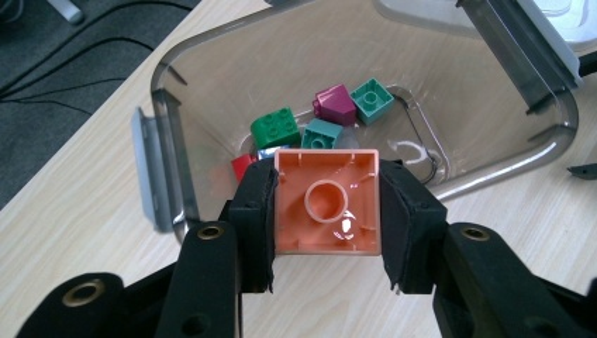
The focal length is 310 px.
1. depth of the orange brick @ column 327, row 204
[centimetres] Reply in plain English.
The depth of the orange brick @ column 327, row 204 is 9.9 centimeters.
2. in the picture how much farther away the green brick @ column 276, row 128 is than the spot at column 273, row 183
[centimetres] Reply in plain English.
From the camera, the green brick @ column 276, row 128 is more distant than the spot at column 273, row 183 by 20.6 centimeters.
3. Compute the depth of the spot at column 126, row 178 in camera coordinates. [centimetres] Reply in plain English.
Looking through the camera, the spot at column 126, row 178 is about 33.9 centimeters away.
4. Judging by depth only, is the spot at column 580, row 275 nearer to the viewer than the spot at column 331, row 238?
no
5. Could you check if the spot at column 449, row 152 is closer to the camera than 16 centimeters?
no
6. Report the depth value at the spot at column 423, row 130. [centimetres] Reply in plain English.
Seen from the camera, the spot at column 423, row 130 lies at a depth of 30.9 centimeters.
7. Along the viewing direction, how far away is the spot at column 535, row 137? [centimetres] Reply in plain English.
The z-distance from the camera to the spot at column 535, row 137 is 17.6 centimeters.
